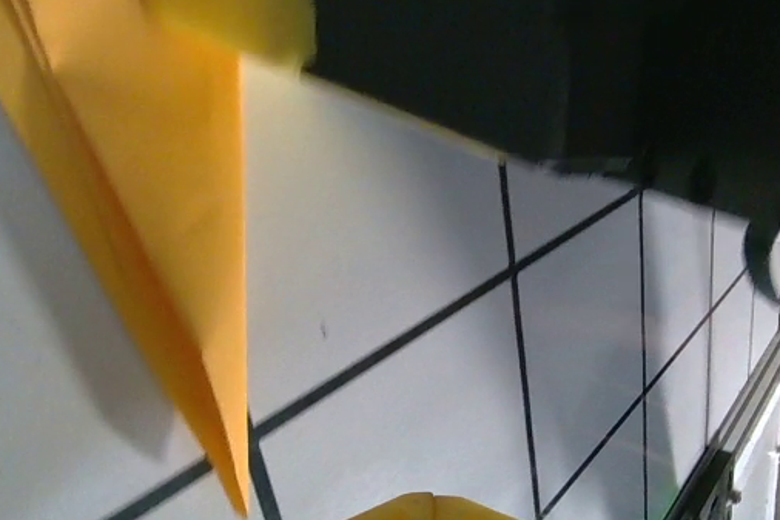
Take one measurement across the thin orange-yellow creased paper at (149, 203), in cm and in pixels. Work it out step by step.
Real size ≈ 3.2 cm
Endpoints: (81, 242), (240, 151)
Size in pixels = sqrt((240 - 81)^2 + (242 - 151)^2) = 183 px
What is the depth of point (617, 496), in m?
0.287
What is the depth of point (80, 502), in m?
0.101
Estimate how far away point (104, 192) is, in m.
0.096
